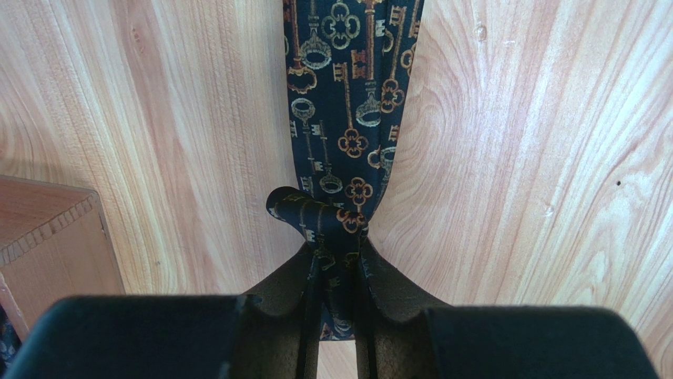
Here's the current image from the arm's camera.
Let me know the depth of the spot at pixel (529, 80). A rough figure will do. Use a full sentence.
The spot at pixel (529, 80) appears at a camera distance of 11 cm.
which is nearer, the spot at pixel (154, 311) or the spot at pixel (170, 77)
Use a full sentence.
Of the two, the spot at pixel (154, 311) and the spot at pixel (170, 77), the one nearest the camera is the spot at pixel (154, 311).
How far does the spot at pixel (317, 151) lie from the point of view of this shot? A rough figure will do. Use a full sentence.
In camera coordinates, the spot at pixel (317, 151) has a depth of 12 cm.
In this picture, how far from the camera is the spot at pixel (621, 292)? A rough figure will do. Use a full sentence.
From the viewpoint of this photo, the spot at pixel (621, 292) is 15 cm away.
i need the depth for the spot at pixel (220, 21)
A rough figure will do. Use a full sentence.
The spot at pixel (220, 21) lies at roughly 12 cm from the camera.
